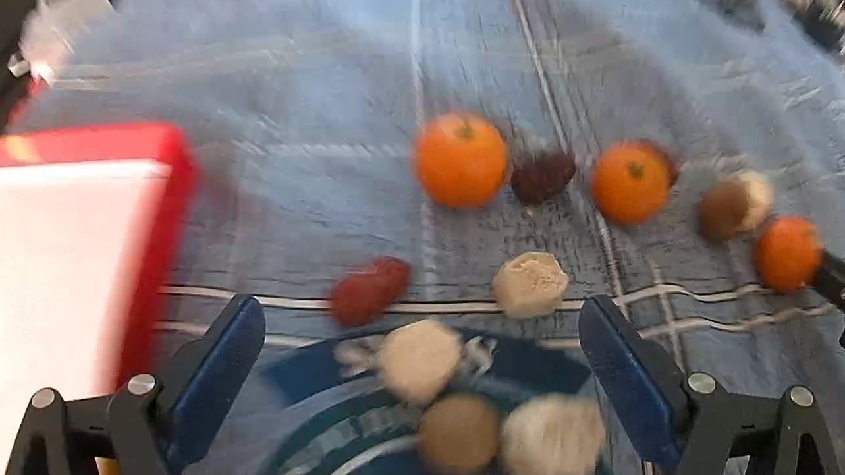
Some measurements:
Which is the shorter object by length in real life, the small orange at pixel <460, 155> or the brown kiwi-like fruit at pixel <460, 425>?
=> the brown kiwi-like fruit
Up or down in the image: which way must the brown kiwi-like fruit at pixel <460, 425> move to reach the small orange at pixel <460, 155>?
=> up
Seen from the camera, does the brown kiwi-like fruit at pixel <460, 425> have to move closer or farther to get over to the small orange at pixel <460, 155>?
=> farther
